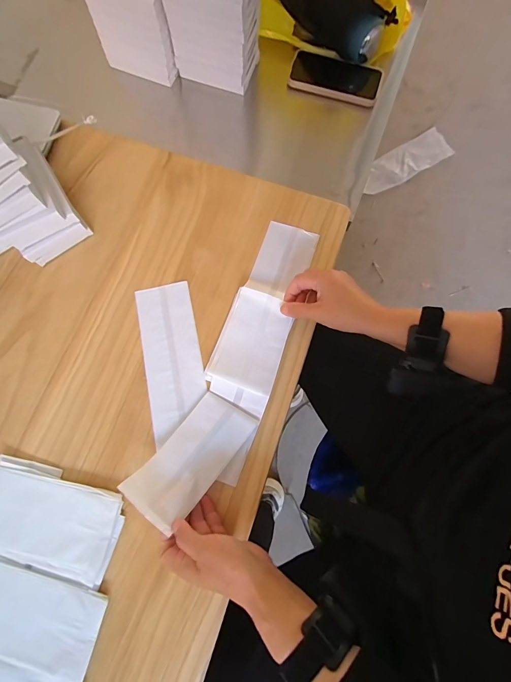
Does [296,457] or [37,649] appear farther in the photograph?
[296,457]

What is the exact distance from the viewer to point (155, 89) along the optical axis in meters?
0.599

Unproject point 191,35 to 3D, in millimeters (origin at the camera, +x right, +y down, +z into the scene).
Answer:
(-104, -498, 521)

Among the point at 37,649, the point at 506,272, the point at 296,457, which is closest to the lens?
the point at 37,649

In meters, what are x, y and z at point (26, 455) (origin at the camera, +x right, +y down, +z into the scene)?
(-0.283, 0.141, 0.394)

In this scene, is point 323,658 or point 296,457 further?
point 296,457

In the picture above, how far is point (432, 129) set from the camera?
115.6 centimetres

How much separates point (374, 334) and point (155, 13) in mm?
586

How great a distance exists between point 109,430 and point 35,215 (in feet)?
0.917

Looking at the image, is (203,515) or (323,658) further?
(203,515)

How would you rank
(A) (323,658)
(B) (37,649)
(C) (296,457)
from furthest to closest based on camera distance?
(C) (296,457) → (B) (37,649) → (A) (323,658)

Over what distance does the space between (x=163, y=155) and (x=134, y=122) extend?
17.4cm

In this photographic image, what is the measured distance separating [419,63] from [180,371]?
5.335 feet

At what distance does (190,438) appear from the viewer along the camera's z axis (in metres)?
0.382

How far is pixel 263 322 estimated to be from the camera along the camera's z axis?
1.386 ft

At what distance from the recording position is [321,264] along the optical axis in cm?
45.6

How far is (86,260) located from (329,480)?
47.6 cm

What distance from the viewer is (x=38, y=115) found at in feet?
1.563

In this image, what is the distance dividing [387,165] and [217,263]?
98.2 centimetres

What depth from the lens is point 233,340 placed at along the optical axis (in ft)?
1.373

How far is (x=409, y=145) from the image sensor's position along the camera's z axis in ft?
3.759

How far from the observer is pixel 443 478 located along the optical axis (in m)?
0.316

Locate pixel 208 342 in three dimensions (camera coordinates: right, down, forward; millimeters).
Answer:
(-63, 2, 430)
